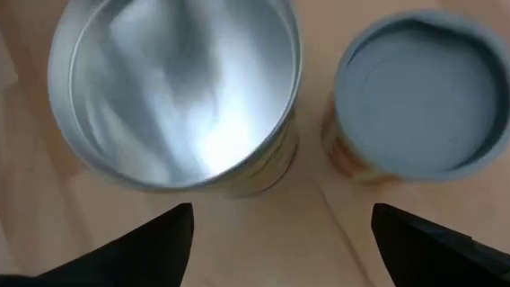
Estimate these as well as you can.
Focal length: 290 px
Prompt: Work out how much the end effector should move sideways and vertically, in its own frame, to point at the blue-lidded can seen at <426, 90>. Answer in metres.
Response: Right 0.053 m, up 0.043 m.

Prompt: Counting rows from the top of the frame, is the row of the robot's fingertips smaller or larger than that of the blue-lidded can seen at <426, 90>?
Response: Larger.

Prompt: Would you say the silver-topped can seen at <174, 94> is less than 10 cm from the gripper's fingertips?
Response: Yes.

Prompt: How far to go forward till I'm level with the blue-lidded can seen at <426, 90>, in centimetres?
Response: ~1.8 cm.

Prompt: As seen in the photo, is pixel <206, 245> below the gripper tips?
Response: Yes.

